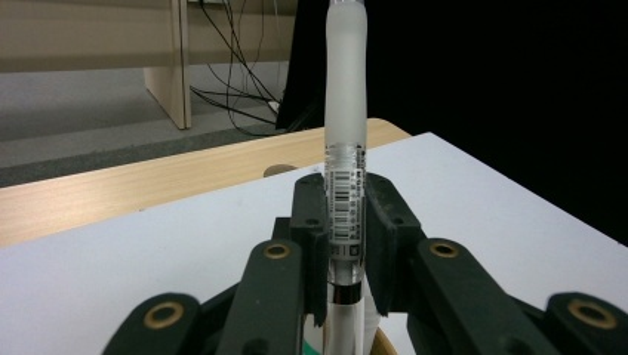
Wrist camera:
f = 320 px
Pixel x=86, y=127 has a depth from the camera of 1515 millimetres.
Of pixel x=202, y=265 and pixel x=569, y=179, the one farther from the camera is pixel x=569, y=179.
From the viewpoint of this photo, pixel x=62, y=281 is 200 millimetres away.
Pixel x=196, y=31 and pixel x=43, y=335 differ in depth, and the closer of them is pixel x=43, y=335.
